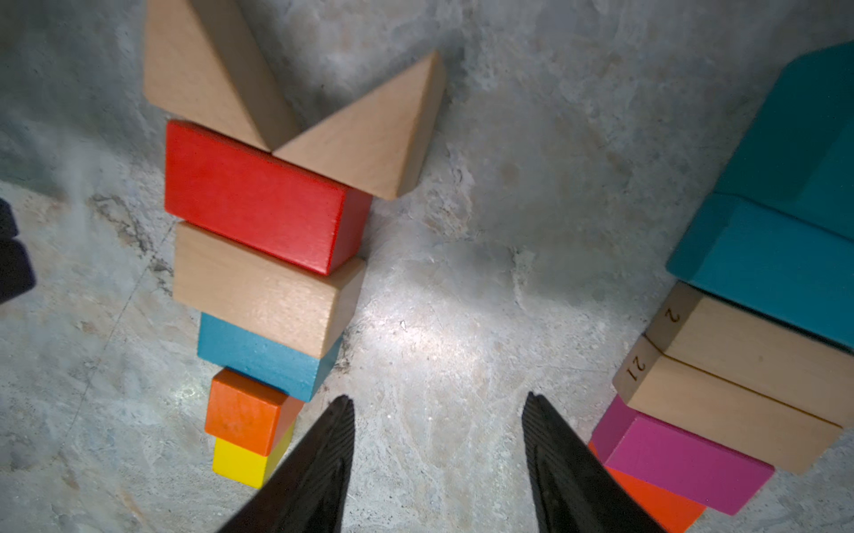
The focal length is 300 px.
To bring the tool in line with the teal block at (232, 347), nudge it left.
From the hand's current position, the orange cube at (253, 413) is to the left.
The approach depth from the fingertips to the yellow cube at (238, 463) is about 1.9 cm.
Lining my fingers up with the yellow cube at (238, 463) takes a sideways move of 8.8 cm left.
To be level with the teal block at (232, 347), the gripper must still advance 2.9 cm.
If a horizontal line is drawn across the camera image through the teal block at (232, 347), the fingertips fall below it.
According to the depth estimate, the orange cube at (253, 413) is 12.3 cm from the camera.
